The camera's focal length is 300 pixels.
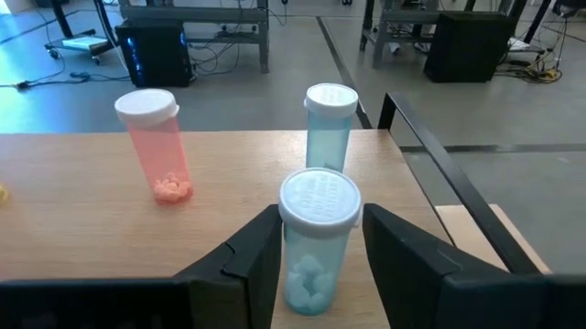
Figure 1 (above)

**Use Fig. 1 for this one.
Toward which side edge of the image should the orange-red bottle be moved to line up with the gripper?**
right

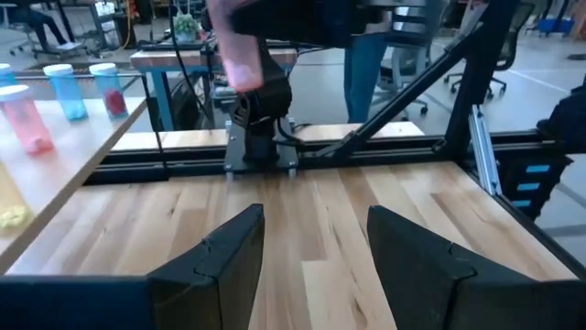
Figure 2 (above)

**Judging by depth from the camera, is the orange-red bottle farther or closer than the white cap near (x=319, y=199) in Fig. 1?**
farther

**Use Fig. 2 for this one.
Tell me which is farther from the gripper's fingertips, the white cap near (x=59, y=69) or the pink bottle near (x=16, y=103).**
white cap

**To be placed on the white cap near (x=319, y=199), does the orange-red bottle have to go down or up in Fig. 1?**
down

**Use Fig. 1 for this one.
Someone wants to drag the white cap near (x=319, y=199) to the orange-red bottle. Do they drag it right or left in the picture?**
left

